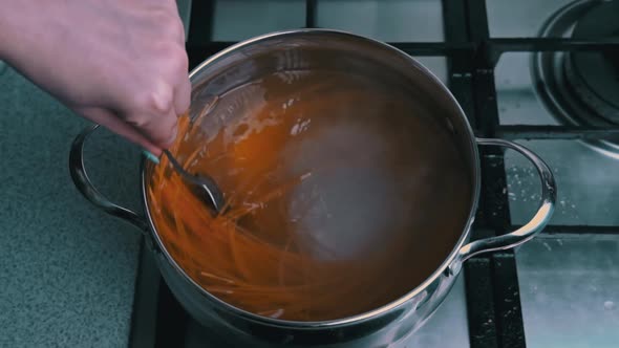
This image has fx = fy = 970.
the pot rim real width: 207 mm.
required jaw opening for the pot handle @ (533,222): 75 mm.
